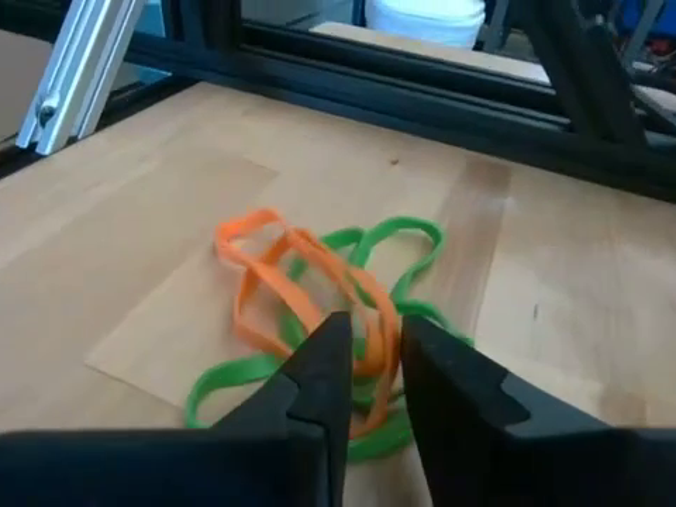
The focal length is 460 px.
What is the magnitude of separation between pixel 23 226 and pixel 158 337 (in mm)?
75

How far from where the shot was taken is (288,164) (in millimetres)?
211

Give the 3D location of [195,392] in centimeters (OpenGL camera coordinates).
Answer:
(-3.5, -3.4, -11.1)

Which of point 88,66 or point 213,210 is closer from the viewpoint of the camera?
point 213,210

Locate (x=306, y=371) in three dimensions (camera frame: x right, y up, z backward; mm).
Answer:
(-5, -19, -75)

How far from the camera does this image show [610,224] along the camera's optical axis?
197mm

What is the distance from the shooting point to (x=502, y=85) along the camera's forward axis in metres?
0.261

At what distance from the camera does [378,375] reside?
11.3 centimetres

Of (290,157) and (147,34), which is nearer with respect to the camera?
(290,157)

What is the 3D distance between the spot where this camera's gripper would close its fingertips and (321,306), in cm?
3.3

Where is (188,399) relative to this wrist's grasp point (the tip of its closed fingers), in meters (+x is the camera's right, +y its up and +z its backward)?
(-0.046, -0.016, 0.000)

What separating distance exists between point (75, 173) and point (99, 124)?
0.162ft

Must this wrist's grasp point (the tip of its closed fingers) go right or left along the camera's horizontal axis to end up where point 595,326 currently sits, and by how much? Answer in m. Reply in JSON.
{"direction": "right", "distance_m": 0.073}

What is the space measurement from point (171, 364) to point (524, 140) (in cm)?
19.4

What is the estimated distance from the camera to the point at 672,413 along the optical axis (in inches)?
4.84

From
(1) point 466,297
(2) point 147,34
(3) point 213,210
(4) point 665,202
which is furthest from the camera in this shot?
(2) point 147,34

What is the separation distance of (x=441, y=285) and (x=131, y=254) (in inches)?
4.11

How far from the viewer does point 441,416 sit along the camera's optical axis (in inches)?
3.10

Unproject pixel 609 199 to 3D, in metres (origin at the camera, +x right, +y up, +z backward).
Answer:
(0.128, 0.026, -0.216)

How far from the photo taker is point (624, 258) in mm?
178

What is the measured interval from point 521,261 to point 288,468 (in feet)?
0.490

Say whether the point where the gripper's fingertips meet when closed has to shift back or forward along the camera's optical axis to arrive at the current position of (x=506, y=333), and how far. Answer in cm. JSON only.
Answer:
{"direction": "forward", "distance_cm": 3.1}

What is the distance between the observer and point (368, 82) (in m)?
0.246

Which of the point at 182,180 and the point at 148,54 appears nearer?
the point at 182,180

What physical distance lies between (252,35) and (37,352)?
239mm

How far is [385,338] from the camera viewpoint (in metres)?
0.118

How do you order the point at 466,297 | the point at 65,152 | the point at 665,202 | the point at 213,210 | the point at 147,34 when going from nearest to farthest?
the point at 466,297 → the point at 213,210 → the point at 65,152 → the point at 665,202 → the point at 147,34
